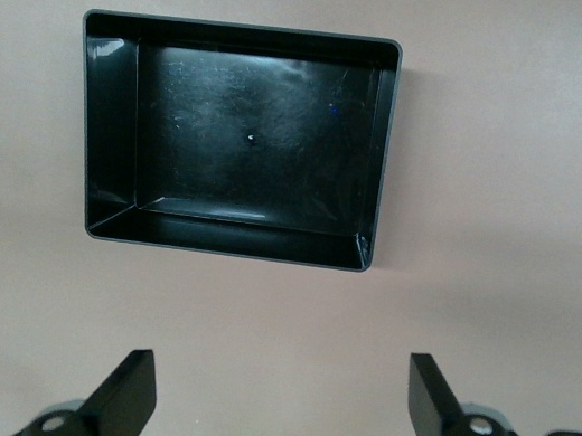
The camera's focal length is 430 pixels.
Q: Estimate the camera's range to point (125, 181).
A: about 0.564 m
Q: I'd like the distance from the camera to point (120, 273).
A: about 0.622 m
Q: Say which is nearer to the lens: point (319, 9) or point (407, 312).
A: point (319, 9)
